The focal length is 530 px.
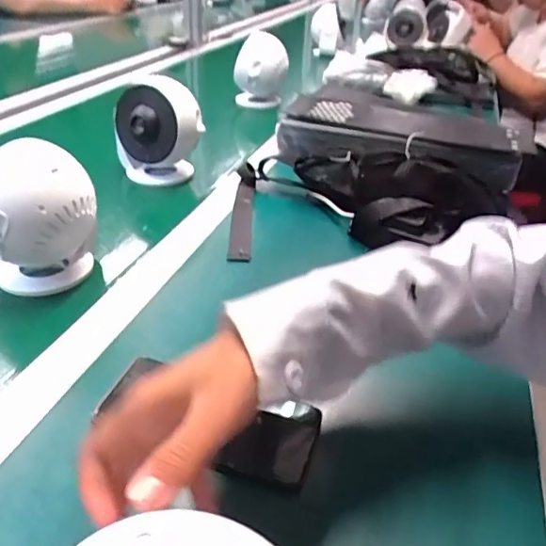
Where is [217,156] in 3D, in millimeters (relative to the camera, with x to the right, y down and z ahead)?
(-142, -301, 1363)

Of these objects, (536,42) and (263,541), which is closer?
(263,541)

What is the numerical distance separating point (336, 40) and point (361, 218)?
1084mm

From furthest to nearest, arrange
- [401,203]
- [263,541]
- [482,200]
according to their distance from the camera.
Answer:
[482,200] → [401,203] → [263,541]

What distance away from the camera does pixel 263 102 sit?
1.09m

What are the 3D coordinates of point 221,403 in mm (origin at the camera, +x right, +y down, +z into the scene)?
(-23, 60, 241)

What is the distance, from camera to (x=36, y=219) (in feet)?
1.48

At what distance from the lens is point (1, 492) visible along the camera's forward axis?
1.065 ft

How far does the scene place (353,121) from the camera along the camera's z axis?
0.87m

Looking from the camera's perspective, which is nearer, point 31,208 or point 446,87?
point 31,208

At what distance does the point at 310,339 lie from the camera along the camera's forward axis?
274 mm

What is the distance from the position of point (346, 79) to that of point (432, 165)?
2.063ft

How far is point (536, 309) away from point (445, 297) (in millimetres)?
58

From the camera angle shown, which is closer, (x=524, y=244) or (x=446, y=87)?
(x=524, y=244)

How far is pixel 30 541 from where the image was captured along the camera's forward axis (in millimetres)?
303

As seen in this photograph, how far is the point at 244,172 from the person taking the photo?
2.393 feet

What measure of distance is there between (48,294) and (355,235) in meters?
0.34

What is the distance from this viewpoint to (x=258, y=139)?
1191mm

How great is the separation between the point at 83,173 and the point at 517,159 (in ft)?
1.88

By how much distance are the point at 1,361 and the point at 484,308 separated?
364mm

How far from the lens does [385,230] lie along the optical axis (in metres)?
0.58

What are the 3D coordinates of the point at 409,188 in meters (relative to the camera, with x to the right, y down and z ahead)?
(0.170, -0.104, 0.654)

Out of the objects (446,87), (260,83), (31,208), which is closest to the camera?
(31,208)
